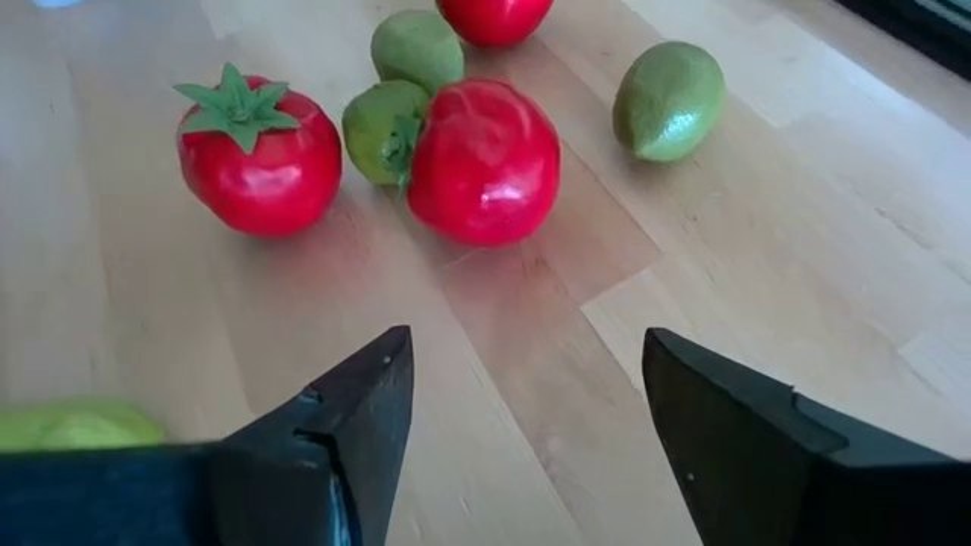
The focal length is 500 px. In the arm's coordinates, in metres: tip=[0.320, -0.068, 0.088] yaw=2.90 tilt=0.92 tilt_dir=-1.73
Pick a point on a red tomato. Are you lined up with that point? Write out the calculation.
Red tomato: at (483, 184)
Going straight down, the gripper lands at: (540, 449)
Gap right in the image ≈ -0.016 m
Gap up in the image ≈ 0.086 m
Image right, in the arm's axes = (cos(yaw), sin(yaw)) = (cos(2.90), sin(2.90)) = (-0.971, 0.239)
Image up, in the arm's axes = (-sin(yaw), cos(yaw)) = (-0.239, -0.971)
Move = gap right * image right + gap up * image up = -0.016 * (-0.971, 0.239) + 0.086 * (-0.239, -0.971) = (-0.005, -0.087) m
Goal = tip + move = (0.320, -0.068) + (-0.005, -0.087) = (0.315, -0.155) m
Distance to move = sqrt((-0.005)^2 + (-0.087)^2) = 0.087 m
Lined up (within 0.02 m)? 0.087 >= 0.02, so no
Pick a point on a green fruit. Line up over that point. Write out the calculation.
Green fruit: at (669, 100)
Going straight down, the gripper lands at: (540, 449)
Gap right in the image ≈ 0.065 m
Gap up in the image ≈ 0.140 m
Image right, in the arm's axes = (cos(yaw), sin(yaw)) = (cos(2.90), sin(2.90)) = (-0.971, 0.239)
Image up, in the arm's axes = (-sin(yaw), cos(yaw)) = (-0.239, -0.971)
Move = gap right * image right + gap up * image up = 0.065 * (-0.971, 0.239) + 0.140 * (-0.239, -0.971) = (-0.097, -0.120) m
Goal = tip + move = (0.320, -0.068) + (-0.097, -0.120) = (0.223, -0.188) m
Distance to move = sqrt((-0.097)^2 + (-0.120)^2) = 0.154 m
Lined up before moving (within 0.02 m)? 0.154 >= 0.02, so no
